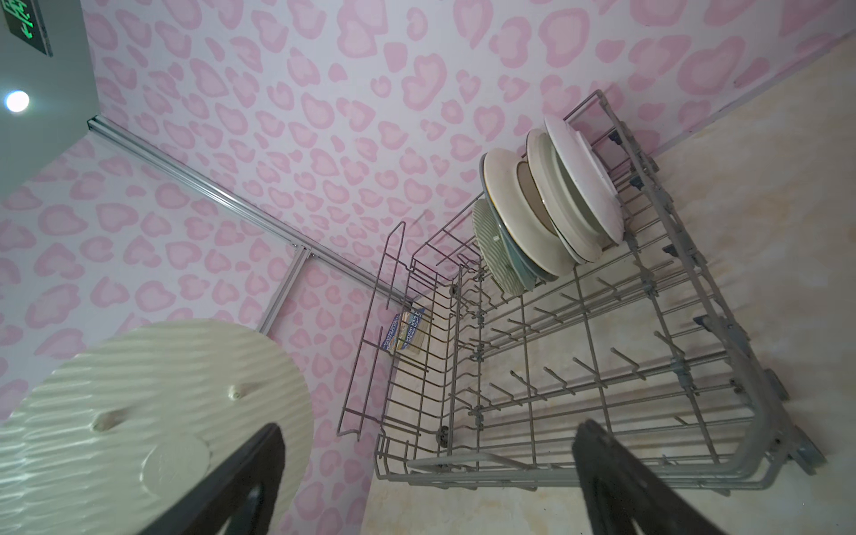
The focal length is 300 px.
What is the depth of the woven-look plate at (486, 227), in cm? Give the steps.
Real size ≈ 15.8 cm
Edge pixels: (474, 202), (513, 295)
Apparent size = sqrt((513 - 474)^2 + (295 - 202)^2) = 101 px
Distance = focal length * real size / apparent size = 300 * 15.8 / 101 = 46.9 cm
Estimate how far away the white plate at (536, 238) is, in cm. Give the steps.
Real size ≈ 19.8 cm
Edge pixels: (491, 149), (554, 274)
Apparent size = sqrt((554 - 491)^2 + (274 - 149)^2) = 140 px
Distance = focal length * real size / apparent size = 300 * 19.8 / 140 = 42.4 cm
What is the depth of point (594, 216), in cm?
37.3
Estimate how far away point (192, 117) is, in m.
0.697
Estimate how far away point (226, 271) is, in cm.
80.0
